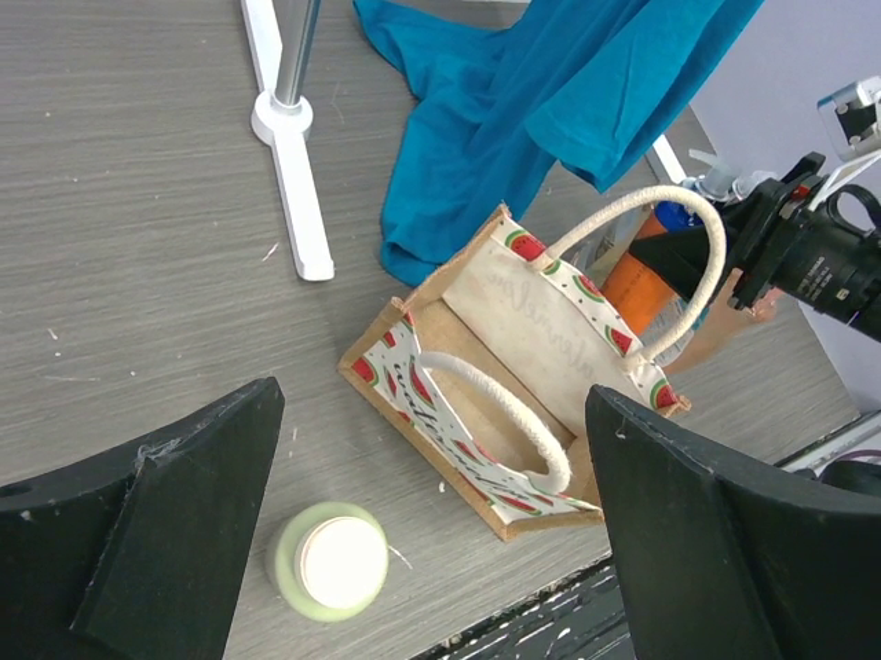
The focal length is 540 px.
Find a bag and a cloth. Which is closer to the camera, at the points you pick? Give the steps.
Bag: pixel (482, 323), depth ≈ 52.5 cm
Cloth: pixel (576, 85), depth ≈ 34.4 cm
Compare the depths: 34.4 < 52.5
Closer to the camera: cloth
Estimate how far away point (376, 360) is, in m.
0.427
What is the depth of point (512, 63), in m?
0.624
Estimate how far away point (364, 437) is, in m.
0.476
